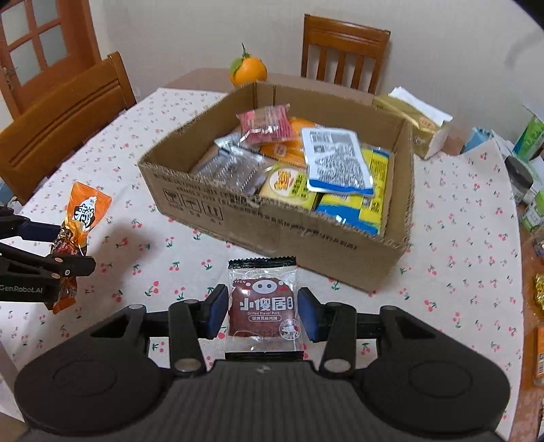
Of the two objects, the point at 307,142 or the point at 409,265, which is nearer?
the point at 409,265

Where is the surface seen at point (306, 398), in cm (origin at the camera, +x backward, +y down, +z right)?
(-4.5, 3.5, 0.9)

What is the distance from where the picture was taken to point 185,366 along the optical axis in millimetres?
55

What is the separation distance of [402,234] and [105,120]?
63.6 cm

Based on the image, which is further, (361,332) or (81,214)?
(81,214)

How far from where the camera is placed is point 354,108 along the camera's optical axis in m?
0.322

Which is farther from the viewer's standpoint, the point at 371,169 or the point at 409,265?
the point at 371,169

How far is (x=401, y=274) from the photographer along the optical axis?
23.4cm

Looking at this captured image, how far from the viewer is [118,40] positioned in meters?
1.191

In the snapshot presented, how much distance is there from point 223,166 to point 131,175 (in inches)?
6.18

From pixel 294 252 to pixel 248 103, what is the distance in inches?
10.71

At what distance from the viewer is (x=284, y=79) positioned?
533 millimetres

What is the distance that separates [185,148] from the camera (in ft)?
0.910

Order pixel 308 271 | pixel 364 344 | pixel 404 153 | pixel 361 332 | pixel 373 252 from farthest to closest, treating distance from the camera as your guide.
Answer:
pixel 404 153
pixel 308 271
pixel 364 344
pixel 373 252
pixel 361 332

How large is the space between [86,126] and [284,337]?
605 mm

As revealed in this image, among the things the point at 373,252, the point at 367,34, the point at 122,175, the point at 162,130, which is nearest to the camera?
the point at 373,252

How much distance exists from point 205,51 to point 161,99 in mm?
1009

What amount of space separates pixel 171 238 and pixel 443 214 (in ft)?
1.146

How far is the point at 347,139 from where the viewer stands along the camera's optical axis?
0.972 ft

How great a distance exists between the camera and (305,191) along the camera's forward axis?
0.829 ft

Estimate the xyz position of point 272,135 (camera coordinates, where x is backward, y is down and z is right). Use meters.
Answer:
(-0.278, -0.112, 0.010)

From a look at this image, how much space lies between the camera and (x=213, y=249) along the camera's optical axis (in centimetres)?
25.4

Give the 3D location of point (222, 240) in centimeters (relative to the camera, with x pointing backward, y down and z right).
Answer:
(-26.0, 0.8, -4.3)
